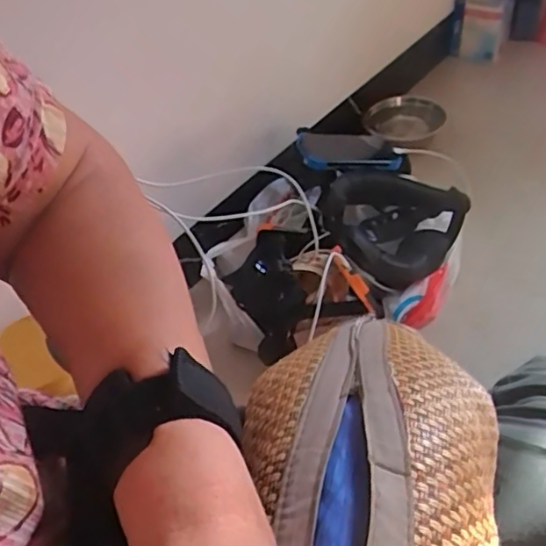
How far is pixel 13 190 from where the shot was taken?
22.9 centimetres

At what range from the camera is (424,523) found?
0.22 meters

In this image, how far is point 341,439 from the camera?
0.25 m

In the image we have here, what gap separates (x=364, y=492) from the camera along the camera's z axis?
8.79 inches

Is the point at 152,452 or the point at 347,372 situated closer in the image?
the point at 152,452

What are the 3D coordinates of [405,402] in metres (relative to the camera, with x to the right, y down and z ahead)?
(0.061, 0.060, 0.264)

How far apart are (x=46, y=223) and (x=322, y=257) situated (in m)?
0.57

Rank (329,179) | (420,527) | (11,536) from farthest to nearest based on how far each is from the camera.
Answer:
(329,179)
(420,527)
(11,536)

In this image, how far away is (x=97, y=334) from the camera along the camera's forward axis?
0.22 meters

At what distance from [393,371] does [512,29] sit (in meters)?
1.28

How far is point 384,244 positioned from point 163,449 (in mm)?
680

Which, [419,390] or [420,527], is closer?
[420,527]

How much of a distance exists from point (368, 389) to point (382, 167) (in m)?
0.63

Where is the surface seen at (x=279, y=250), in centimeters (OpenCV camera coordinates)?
(0.8, -2.7, 69.0)

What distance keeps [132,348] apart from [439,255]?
638mm

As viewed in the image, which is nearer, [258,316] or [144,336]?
[144,336]

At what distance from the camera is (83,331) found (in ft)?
0.74

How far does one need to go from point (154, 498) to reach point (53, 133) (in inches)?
6.09

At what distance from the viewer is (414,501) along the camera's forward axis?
0.729 ft

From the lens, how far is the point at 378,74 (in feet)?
3.77

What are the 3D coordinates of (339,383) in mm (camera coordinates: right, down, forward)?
(32, 54, 280)

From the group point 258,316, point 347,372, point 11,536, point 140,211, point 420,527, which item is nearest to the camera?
point 11,536

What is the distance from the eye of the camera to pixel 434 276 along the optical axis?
2.560ft
